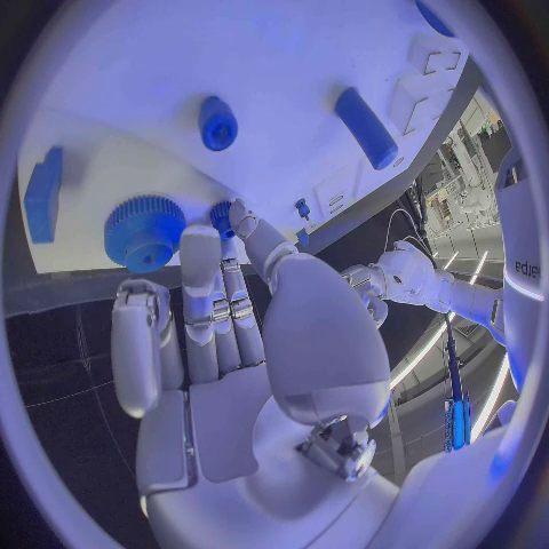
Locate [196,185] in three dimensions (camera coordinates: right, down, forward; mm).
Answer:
(-48, -47, 89)

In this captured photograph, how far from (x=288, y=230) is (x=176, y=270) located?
0.586 feet

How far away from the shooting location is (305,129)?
74 mm

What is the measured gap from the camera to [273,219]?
188 mm

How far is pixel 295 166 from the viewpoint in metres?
0.11

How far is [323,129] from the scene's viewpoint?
7.8cm

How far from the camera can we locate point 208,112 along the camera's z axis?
4.0 cm

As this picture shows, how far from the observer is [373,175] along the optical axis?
19.2 centimetres

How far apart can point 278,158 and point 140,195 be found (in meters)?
0.09

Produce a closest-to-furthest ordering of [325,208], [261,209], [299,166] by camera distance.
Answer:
[299,166], [261,209], [325,208]

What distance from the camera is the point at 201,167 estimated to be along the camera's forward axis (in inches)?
2.68

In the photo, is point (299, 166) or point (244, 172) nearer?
point (244, 172)

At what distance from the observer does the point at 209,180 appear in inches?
3.57

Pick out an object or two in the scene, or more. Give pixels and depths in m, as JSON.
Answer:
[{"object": "blue cylinder", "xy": [366, 127], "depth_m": 0.055}, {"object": "small blue gear", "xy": [220, 213], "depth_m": 0.114}, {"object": "short blue peg", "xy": [219, 120], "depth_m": 0.039}, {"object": "larger blue gear", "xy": [143, 232], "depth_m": 0.076}]

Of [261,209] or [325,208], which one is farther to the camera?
[325,208]

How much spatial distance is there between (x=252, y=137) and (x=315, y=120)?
38mm

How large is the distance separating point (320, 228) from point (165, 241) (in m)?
0.33

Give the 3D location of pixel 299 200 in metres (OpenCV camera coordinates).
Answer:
(0.036, -0.072, 0.177)
